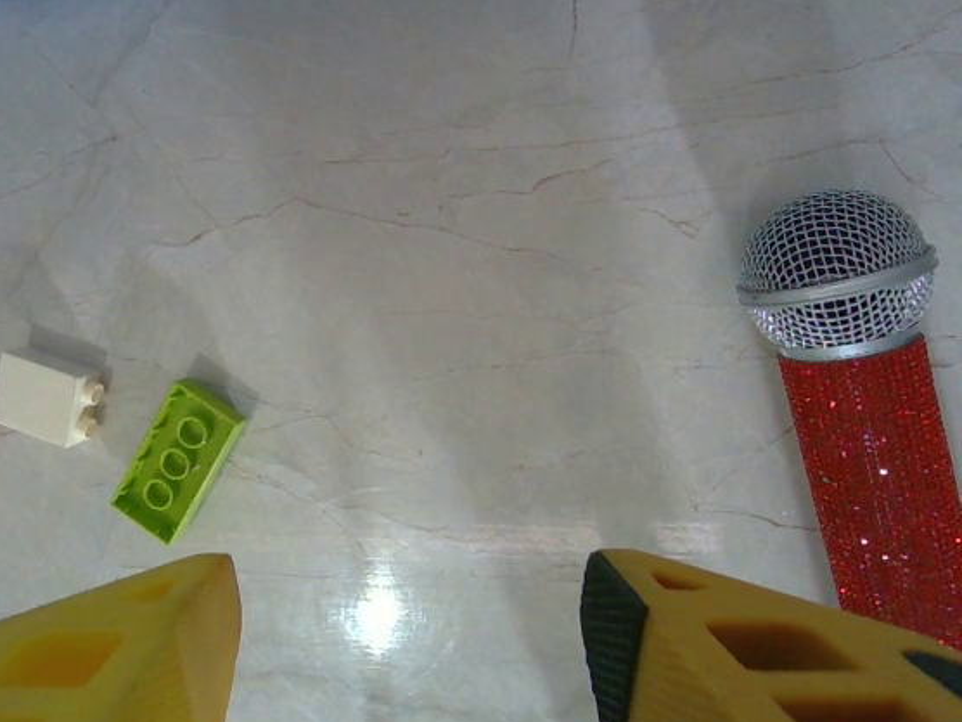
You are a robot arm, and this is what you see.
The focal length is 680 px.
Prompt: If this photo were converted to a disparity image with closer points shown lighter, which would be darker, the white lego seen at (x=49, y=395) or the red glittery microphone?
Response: The white lego.

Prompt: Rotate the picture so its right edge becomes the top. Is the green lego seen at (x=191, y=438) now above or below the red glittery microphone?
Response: Below.

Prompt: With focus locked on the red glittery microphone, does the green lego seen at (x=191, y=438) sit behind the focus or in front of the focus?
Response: Behind the focus.

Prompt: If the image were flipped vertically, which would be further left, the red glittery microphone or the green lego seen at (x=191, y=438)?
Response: The green lego.

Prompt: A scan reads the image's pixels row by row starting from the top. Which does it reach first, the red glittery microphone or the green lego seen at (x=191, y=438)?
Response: The red glittery microphone.

